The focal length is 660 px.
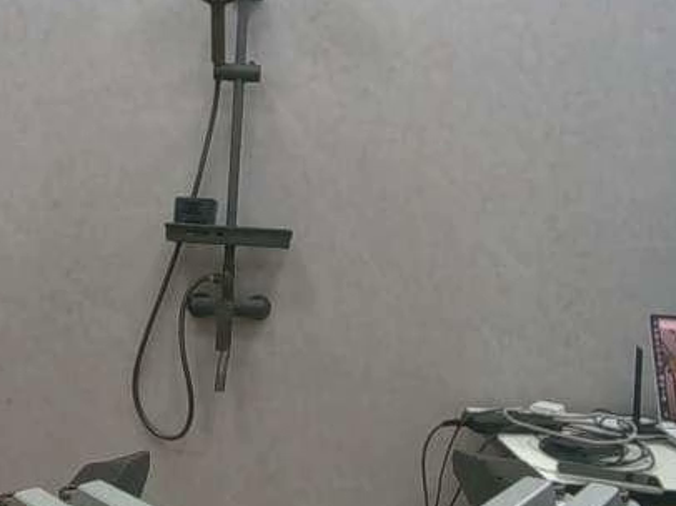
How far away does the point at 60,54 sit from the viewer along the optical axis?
1.52m

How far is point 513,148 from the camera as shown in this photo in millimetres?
1597

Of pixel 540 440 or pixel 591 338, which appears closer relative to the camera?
pixel 540 440

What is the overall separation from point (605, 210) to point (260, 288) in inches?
32.46

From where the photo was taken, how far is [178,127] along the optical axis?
5.058 ft

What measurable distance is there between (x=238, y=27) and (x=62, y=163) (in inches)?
20.40

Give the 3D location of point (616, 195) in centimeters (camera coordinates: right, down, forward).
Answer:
(64.2, -12.9, 161.4)

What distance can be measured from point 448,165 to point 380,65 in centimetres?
27.9

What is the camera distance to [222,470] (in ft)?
5.08

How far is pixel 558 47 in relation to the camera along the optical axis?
5.259 ft

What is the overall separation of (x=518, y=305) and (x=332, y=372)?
1.533 ft

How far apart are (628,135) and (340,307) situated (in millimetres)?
771

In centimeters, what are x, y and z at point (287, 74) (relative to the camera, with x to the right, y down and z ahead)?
(-12.1, -41.3, 156.1)

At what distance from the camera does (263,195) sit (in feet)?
5.11

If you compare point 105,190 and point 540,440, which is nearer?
point 540,440

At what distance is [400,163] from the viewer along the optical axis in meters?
1.58

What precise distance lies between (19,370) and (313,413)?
2.387ft

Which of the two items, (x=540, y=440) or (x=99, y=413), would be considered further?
(x=99, y=413)

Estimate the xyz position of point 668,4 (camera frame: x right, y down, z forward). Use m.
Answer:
(0.740, -0.557, 1.619)

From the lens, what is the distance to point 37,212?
1.52m

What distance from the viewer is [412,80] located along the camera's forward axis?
1.58 metres
